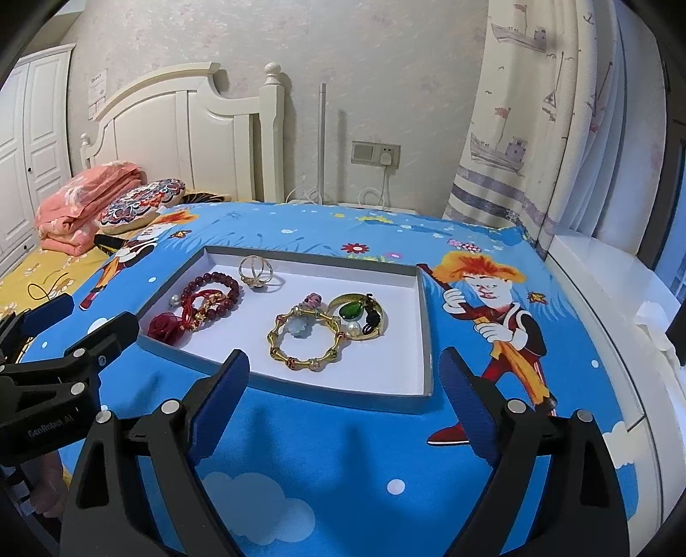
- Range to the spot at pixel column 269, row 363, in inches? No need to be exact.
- 9 in.
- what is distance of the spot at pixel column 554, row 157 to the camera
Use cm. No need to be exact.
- 33 cm.
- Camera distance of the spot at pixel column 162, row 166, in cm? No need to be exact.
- 97 cm.
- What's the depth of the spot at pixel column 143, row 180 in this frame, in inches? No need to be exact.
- 40 in.
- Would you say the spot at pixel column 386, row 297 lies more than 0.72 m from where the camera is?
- No.
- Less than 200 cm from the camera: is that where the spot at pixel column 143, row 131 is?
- Yes.
